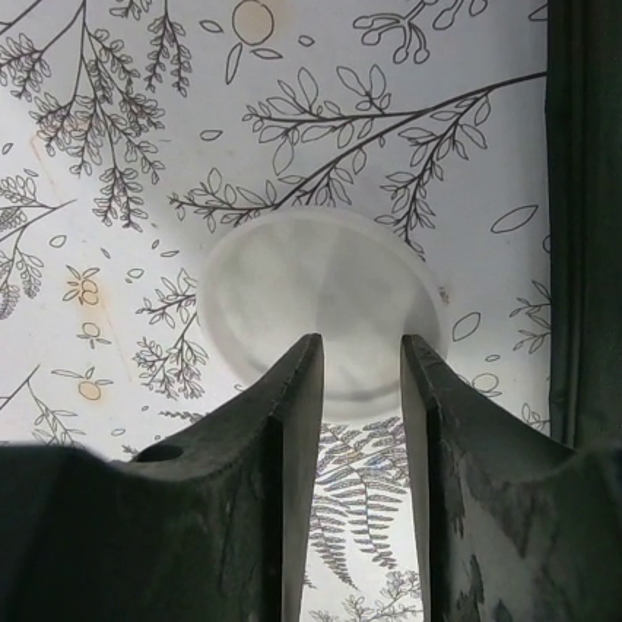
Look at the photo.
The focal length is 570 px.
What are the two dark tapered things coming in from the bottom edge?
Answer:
They look like the fingers of the gripper the camera is mounted on.
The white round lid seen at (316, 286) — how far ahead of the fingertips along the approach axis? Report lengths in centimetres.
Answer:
1.3 cm.
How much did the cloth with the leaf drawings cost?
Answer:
Can't tell from a photo.
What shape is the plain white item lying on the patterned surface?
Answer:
It's round, appearing as a slightly squashed oval from this angle.
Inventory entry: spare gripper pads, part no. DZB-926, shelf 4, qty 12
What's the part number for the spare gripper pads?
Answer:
DZB-926
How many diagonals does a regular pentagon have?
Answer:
A regular pentagon has five diagonals.
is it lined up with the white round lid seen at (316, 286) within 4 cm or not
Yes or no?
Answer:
Yes.
